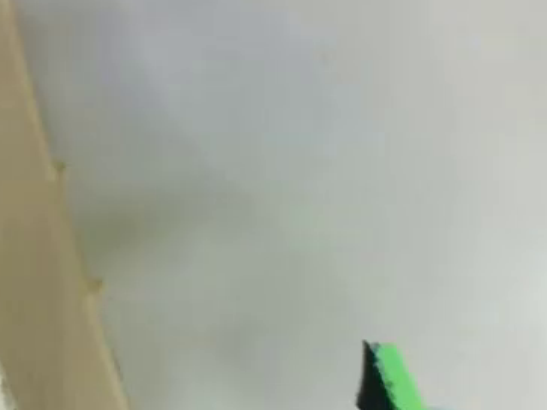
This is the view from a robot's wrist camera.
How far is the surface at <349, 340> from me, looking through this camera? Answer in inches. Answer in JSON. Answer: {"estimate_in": 14.7}
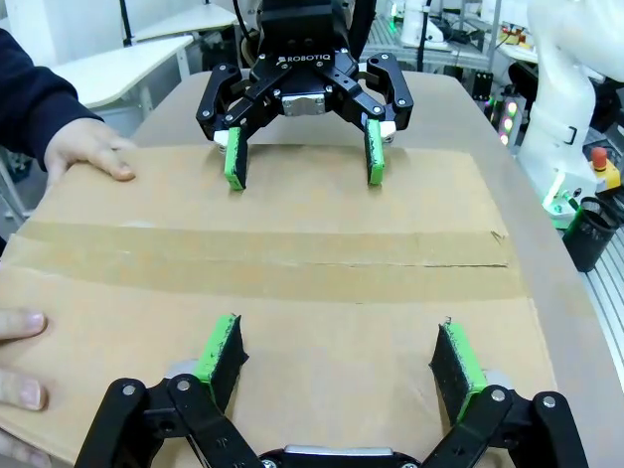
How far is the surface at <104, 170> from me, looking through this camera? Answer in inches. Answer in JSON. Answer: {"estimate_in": 10.2}
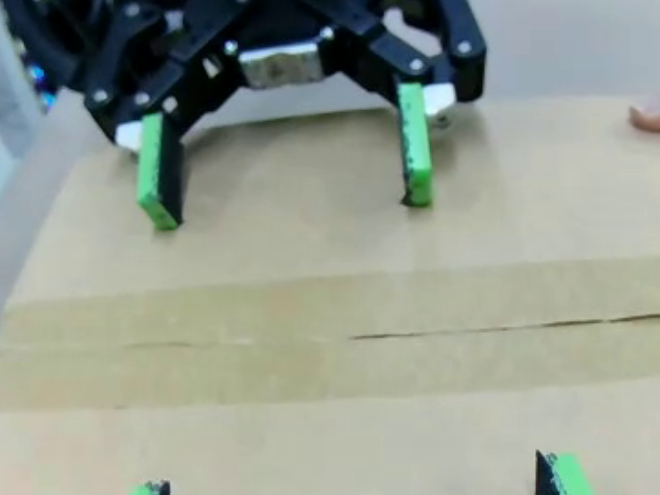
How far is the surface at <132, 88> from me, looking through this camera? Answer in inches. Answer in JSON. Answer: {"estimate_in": 9.9}
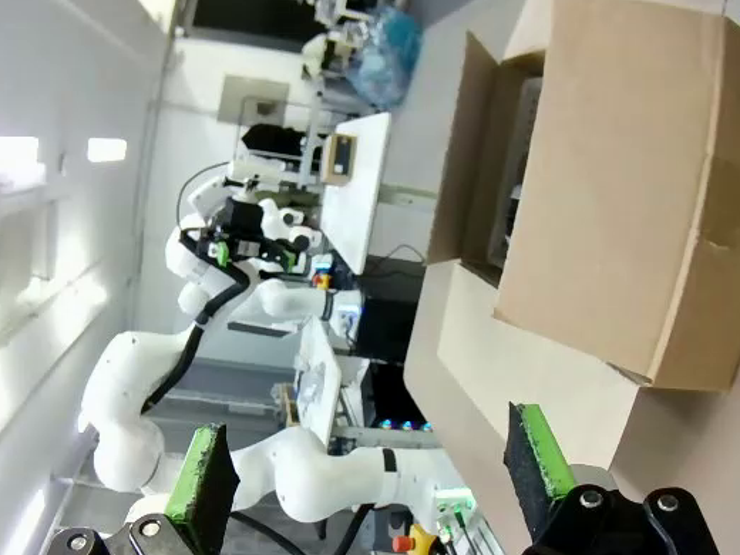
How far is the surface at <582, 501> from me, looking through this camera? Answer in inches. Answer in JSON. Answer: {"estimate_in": 3.9}
